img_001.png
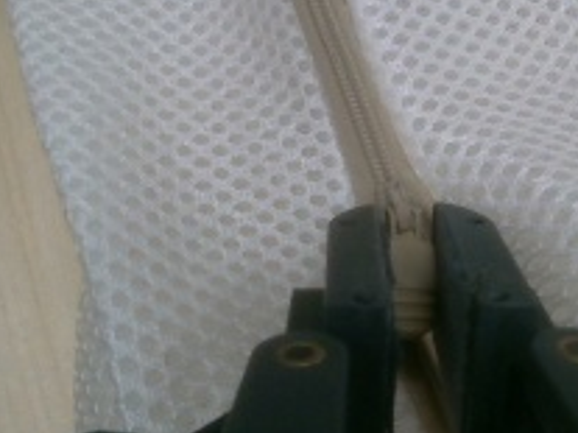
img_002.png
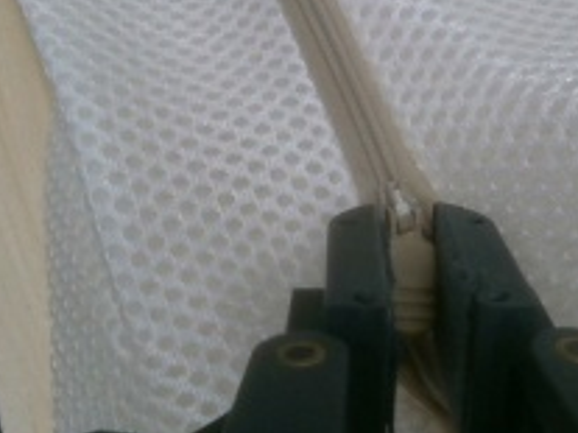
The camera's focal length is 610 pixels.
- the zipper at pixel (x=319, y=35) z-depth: 12 centimetres
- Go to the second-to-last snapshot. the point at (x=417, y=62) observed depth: 11 centimetres
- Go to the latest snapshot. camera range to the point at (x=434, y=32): 13 centimetres
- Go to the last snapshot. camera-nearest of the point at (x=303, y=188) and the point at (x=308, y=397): the point at (x=308, y=397)
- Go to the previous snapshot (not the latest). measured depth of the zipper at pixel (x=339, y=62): 11 centimetres
